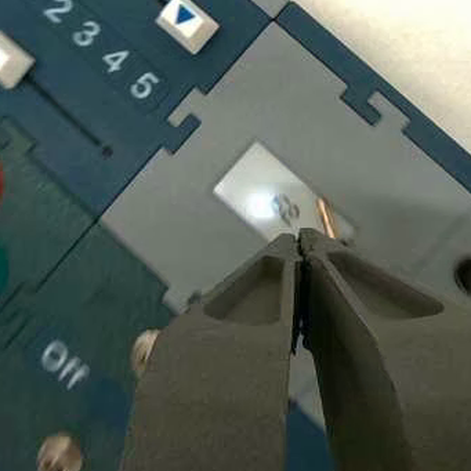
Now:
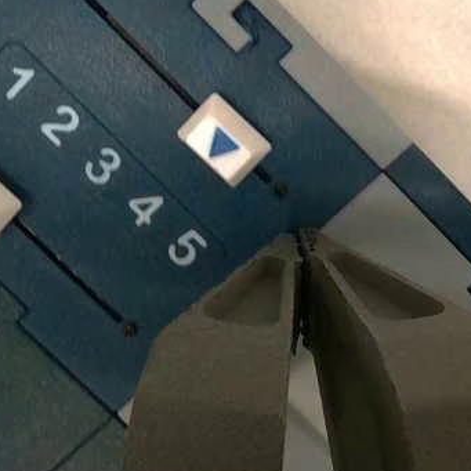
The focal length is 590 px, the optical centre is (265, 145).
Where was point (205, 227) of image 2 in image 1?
[158, 69]
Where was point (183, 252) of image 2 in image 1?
[141, 88]
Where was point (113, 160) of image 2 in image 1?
[94, 29]
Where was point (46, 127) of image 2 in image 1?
[48, 11]
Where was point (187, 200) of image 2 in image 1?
[146, 53]
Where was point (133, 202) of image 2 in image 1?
[107, 56]
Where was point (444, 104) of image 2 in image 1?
[354, 36]
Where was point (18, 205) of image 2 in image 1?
[30, 61]
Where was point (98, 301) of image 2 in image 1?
[85, 132]
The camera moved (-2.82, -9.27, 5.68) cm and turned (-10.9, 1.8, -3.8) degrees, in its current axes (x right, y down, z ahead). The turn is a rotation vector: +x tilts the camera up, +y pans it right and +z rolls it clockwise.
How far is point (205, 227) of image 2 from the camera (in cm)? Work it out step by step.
Match in image 1: (158, 69)
Lens distortion: small
With the camera's turn undone = (158, 69) rotated by (10.9, -1.8, 3.8) degrees = (143, -58)
Parallax in y = -58 - 227 = -285 px
Pixels from centre = -58 - 145 = -203 px
Depth = (focal length × move down - pixels from centre × move ahead) / parallax = (590 × (-9.27) - (-203) × 5.68) / (-285) = (-5469.3 - (-1153.04)) / (-285) = -4316.26 / (-285) = 15.1 cm
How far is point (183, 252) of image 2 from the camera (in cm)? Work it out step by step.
Match in image 1: (141, 88)
Lens distortion: small
With the camera's turn undone = (141, 88) rotated by (10.9, -1.8, 3.8) degrees = (124, -39)
Parallax in y = -39 - 252 = -291 px
Pixels from centre = -39 - 145 = -184 px
Depth = (focal length × move down - pixels from centre × move ahead) / parallax = (590 × (-9.27) - (-184) × 5.68) / (-291) = (-5469.3 - (-1045.12)) / (-291) = -4424.18 / (-291) = 15.2 cm
